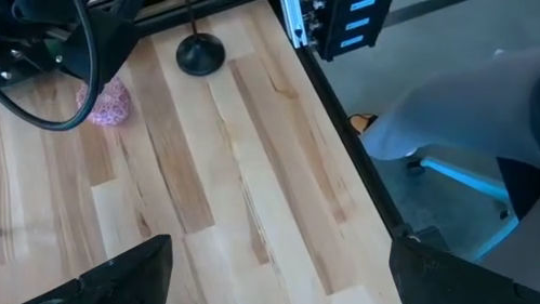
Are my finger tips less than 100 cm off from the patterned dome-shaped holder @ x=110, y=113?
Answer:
yes
